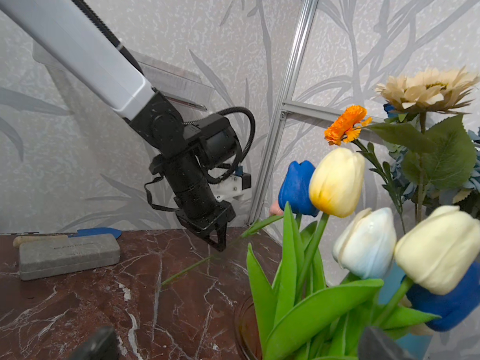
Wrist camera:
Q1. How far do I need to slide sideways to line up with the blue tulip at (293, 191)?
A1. 47 mm to the right

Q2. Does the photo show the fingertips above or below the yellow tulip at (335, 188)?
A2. below

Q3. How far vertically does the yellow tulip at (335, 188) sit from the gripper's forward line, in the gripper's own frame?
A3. 6 mm up

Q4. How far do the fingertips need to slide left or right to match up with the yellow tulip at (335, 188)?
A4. 70 mm to the right

